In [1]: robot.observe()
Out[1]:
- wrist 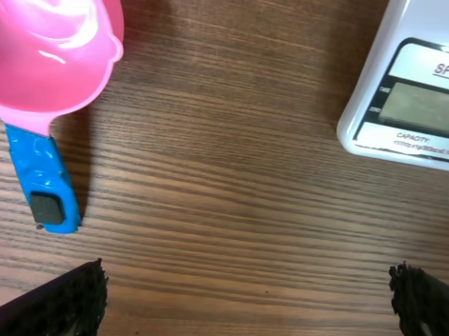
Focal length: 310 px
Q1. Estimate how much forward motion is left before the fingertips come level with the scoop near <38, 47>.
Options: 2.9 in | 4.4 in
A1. 2.9 in

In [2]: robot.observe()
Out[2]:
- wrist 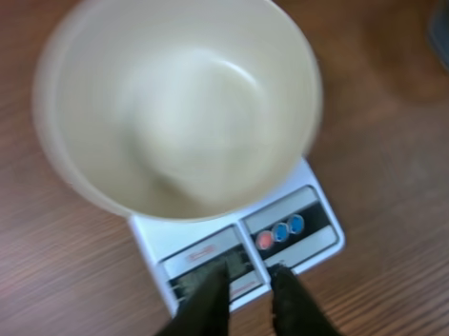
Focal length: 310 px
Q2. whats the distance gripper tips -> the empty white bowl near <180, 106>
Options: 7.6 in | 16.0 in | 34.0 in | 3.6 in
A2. 7.6 in

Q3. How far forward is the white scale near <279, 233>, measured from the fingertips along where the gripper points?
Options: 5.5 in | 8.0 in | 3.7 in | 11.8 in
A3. 5.5 in

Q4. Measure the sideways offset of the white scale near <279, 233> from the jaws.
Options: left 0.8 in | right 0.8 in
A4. right 0.8 in

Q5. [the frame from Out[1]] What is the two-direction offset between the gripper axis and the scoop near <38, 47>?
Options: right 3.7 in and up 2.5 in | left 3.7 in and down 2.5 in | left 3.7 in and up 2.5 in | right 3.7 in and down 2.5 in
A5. left 3.7 in and up 2.5 in

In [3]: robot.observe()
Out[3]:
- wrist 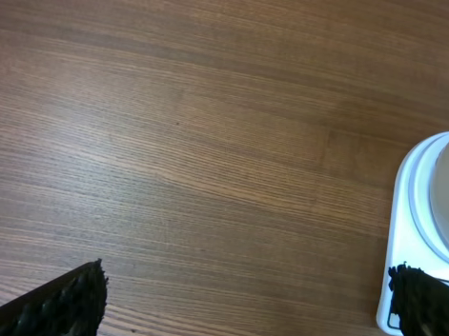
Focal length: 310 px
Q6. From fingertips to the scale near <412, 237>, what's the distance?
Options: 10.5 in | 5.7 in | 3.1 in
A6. 10.5 in

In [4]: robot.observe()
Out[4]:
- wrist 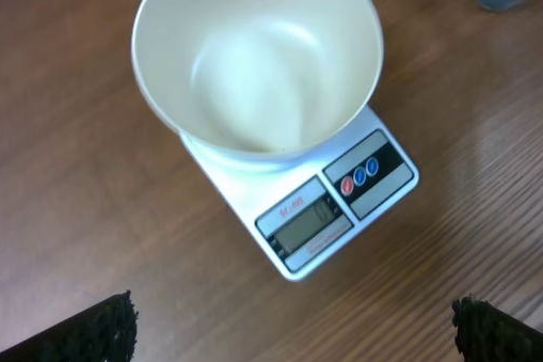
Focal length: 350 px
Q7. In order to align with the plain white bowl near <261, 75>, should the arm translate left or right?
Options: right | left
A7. left

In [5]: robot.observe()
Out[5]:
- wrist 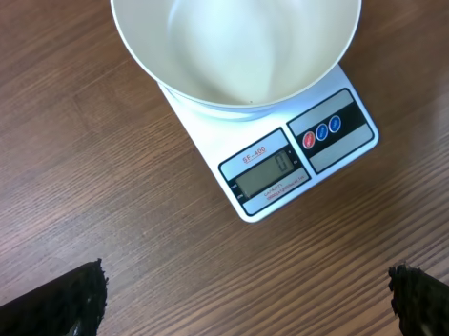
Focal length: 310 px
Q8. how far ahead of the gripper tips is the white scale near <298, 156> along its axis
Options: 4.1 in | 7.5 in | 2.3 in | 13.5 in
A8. 7.5 in

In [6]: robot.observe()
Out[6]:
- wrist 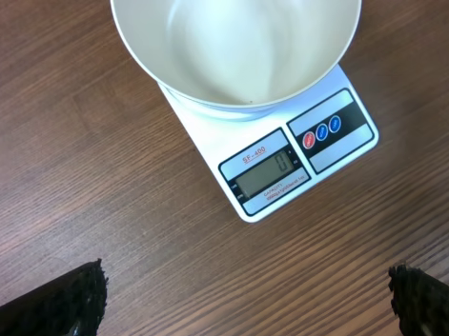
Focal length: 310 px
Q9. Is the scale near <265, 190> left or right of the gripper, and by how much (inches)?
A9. right 0.3 in

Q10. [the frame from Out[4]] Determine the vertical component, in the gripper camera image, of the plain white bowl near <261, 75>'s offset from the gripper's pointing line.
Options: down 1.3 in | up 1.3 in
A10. up 1.3 in

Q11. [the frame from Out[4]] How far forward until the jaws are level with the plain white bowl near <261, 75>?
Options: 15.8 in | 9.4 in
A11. 9.4 in

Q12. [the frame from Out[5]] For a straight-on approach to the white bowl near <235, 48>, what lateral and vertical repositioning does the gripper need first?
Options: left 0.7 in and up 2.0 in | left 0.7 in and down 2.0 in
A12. left 0.7 in and up 2.0 in

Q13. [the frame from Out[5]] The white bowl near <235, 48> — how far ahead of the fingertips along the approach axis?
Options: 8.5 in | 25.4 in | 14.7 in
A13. 8.5 in

